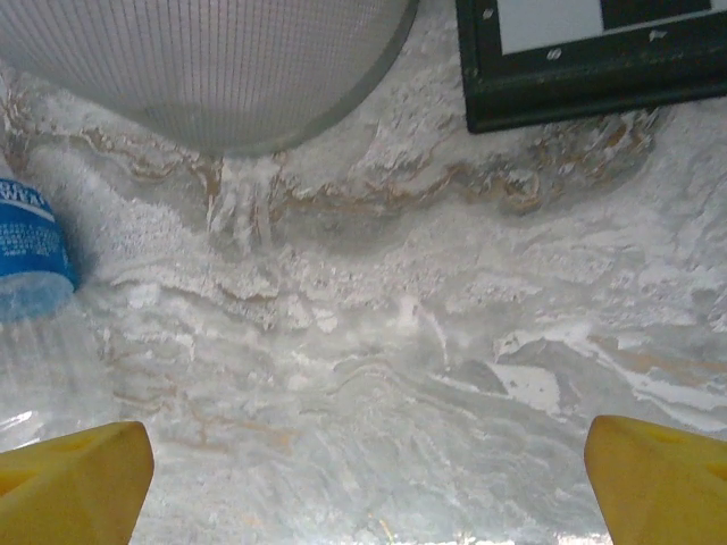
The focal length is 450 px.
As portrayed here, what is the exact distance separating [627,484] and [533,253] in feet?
0.504

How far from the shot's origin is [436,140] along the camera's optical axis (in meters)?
0.242

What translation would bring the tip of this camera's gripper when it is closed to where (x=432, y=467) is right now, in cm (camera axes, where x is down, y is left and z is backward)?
(6.3, -3.3, -12.9)

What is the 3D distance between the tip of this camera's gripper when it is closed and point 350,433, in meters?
0.151

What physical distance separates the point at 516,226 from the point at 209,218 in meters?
0.181

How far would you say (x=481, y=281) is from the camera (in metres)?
0.227

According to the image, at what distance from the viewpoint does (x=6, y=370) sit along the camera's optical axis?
12.02 inches

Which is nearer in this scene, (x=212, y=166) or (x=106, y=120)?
(x=212, y=166)

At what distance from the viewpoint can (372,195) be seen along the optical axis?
248mm

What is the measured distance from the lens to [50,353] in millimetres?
297

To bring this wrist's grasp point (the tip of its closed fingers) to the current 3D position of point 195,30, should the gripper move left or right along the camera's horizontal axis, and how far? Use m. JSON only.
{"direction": "left", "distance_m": 0.061}

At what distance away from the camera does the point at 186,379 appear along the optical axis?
0.874 ft

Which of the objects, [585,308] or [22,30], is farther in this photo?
[585,308]

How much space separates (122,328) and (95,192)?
0.098m

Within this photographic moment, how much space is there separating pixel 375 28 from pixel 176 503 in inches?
11.22

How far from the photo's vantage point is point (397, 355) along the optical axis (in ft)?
0.768

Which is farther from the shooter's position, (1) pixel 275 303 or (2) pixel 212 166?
(2) pixel 212 166

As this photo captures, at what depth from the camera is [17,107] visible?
0.333m

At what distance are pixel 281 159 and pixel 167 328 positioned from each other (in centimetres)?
12.6

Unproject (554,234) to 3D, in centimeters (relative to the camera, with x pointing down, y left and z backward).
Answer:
(-1.9, -9.5, -22.0)

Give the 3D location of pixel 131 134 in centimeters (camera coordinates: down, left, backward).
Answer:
(-9.4, 15.9, -29.9)

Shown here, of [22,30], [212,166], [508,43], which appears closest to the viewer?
[22,30]

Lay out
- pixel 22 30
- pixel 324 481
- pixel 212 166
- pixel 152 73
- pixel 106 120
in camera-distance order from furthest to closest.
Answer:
1. pixel 106 120
2. pixel 212 166
3. pixel 324 481
4. pixel 152 73
5. pixel 22 30

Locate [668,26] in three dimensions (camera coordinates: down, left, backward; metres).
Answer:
(-0.101, -0.124, -0.180)

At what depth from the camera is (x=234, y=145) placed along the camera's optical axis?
25.6 cm

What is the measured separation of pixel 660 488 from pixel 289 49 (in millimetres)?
190

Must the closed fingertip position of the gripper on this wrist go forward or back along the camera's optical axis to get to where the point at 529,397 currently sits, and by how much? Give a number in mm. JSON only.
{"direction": "forward", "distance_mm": 121}
